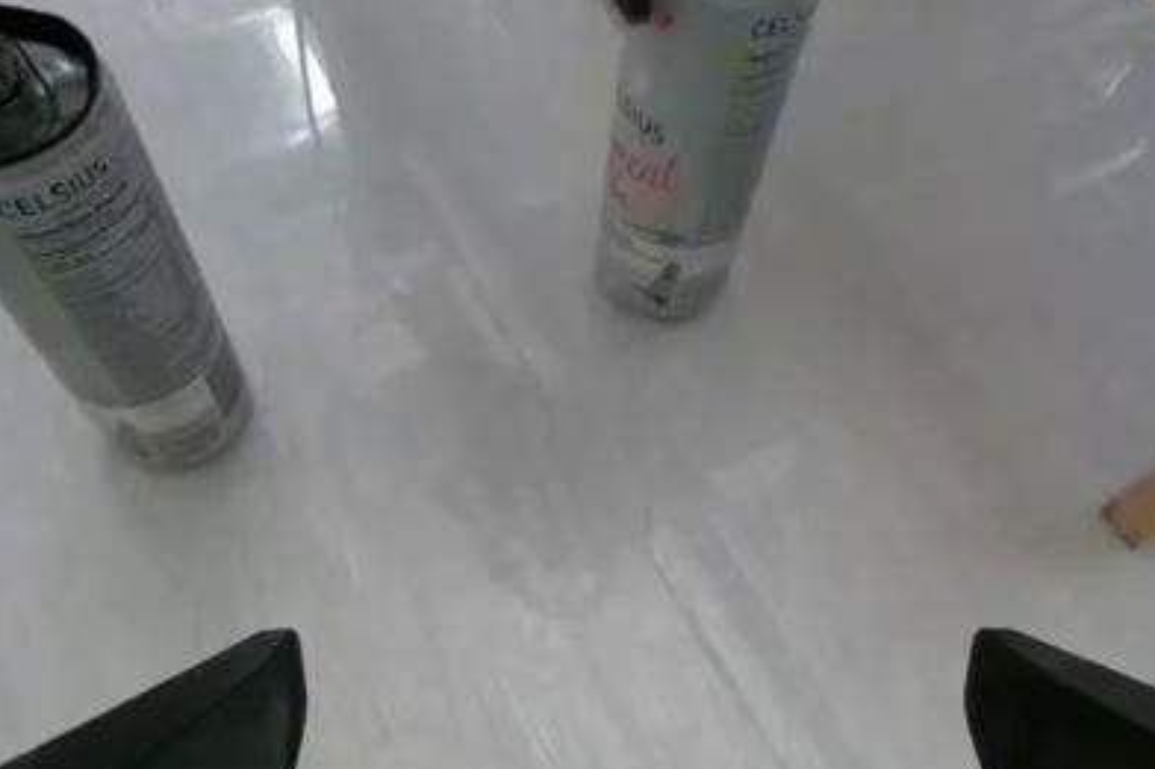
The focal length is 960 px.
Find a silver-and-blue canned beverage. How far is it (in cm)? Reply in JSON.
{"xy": [708, 63], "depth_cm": 28.0}
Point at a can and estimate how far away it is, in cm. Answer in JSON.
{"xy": [1, 122], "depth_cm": 22.6}
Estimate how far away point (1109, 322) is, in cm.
41.0
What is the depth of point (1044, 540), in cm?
36.5
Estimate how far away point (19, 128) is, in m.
0.226
